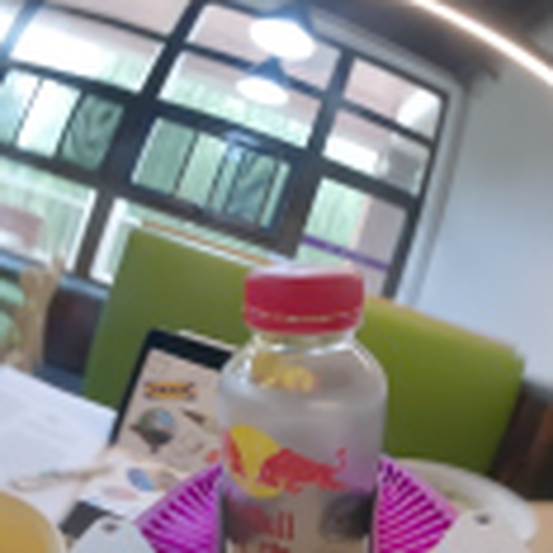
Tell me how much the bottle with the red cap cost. Can't tell from the photo.
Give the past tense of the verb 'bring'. Brought.
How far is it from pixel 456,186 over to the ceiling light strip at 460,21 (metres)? 1.94
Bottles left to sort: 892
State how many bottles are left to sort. There are 892 bottles left to sort.
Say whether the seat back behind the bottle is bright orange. No, the seat back is green.
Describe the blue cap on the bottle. The cap on the bottle is actually red, not blue.
